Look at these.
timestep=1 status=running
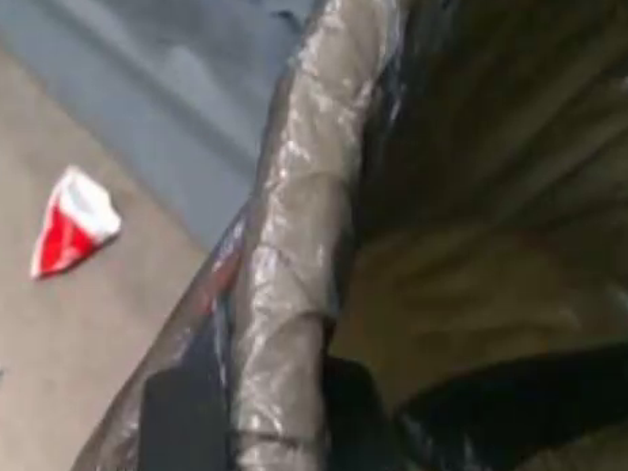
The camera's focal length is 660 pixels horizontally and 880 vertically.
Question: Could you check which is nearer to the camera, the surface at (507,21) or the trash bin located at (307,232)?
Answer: The trash bin located at (307,232) is closest.

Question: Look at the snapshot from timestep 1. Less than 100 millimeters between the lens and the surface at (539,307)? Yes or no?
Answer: No

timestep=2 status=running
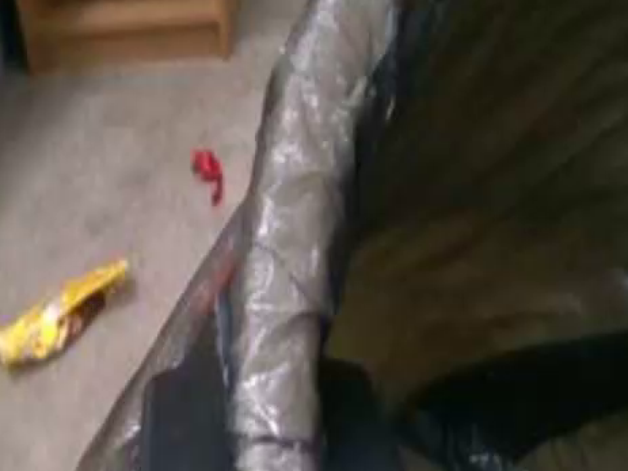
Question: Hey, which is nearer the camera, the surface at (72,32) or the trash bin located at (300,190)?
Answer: The trash bin located at (300,190), I think.

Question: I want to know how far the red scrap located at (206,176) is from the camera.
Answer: The red scrap located at (206,176) sits about 1001 millimeters away.

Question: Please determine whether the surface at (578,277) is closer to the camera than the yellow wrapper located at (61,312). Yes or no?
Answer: Yes

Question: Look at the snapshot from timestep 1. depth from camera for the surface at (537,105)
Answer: About 209 millimeters from the camera.

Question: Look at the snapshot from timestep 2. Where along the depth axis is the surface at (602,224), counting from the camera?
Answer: Estimated at 236 millimeters.

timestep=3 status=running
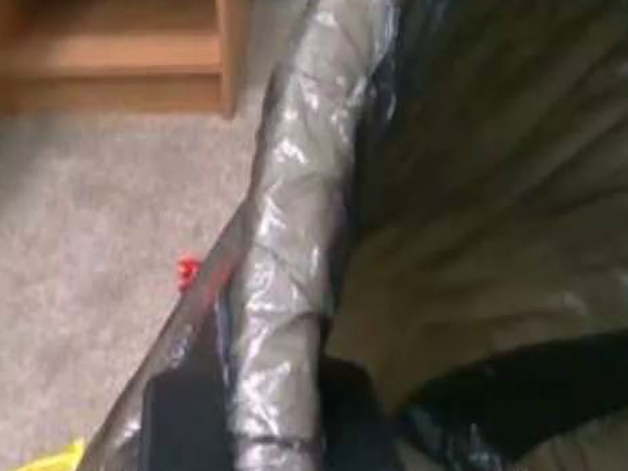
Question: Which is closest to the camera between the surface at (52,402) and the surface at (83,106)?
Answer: Should be the surface at (52,402).

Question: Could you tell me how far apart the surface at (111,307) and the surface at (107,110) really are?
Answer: Roughly 342 millimeters.

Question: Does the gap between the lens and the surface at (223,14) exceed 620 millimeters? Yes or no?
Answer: Yes

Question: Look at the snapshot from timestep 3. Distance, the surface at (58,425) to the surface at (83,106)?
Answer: That's roughly 480 millimeters.

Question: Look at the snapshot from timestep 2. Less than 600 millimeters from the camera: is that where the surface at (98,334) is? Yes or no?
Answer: No

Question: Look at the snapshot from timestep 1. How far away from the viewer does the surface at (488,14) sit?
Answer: I'd say 183 millimeters.

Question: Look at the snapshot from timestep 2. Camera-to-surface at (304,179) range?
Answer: The camera is 123 millimeters from the surface at (304,179).

